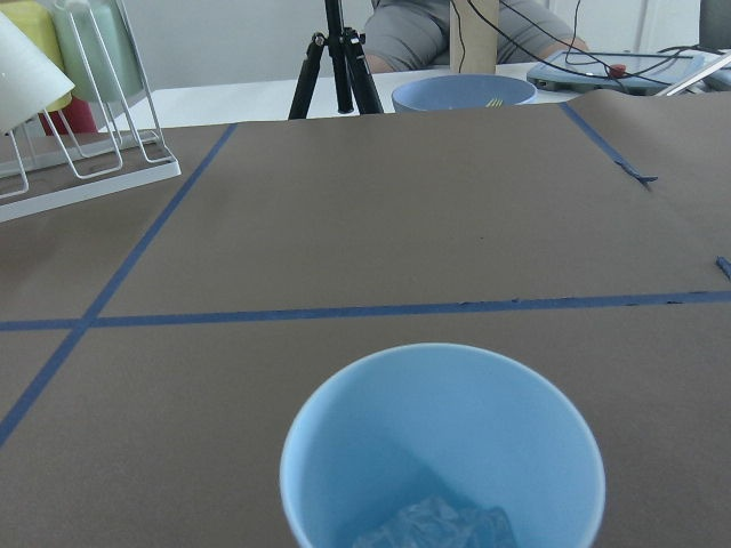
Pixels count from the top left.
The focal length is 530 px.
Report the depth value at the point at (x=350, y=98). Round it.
~28 in.

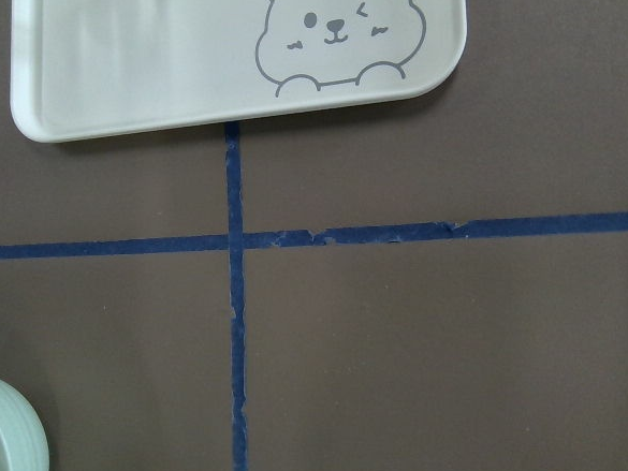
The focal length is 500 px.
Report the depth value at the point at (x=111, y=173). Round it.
~13 in.

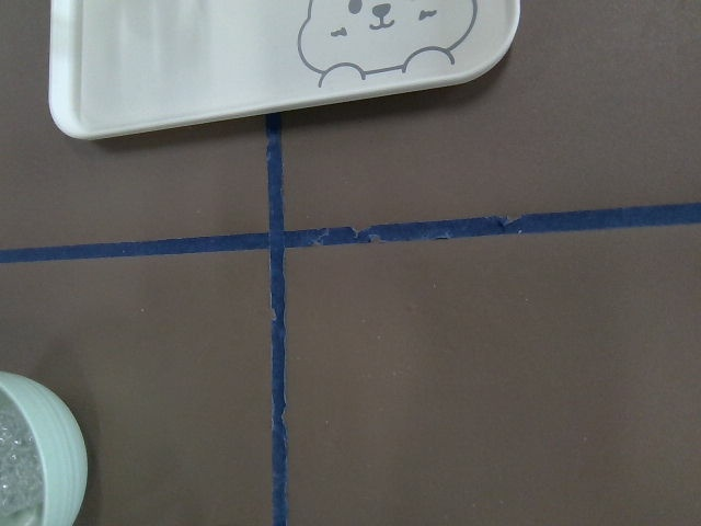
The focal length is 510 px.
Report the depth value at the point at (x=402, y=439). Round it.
~11 in.

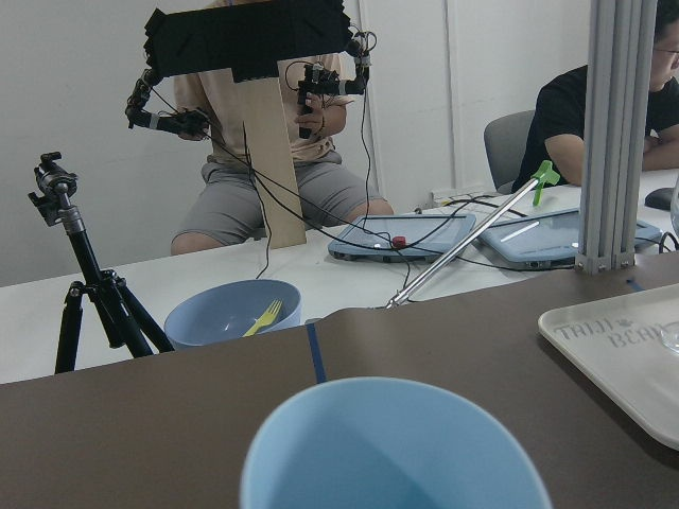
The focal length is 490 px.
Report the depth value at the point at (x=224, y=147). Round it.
~61 in.

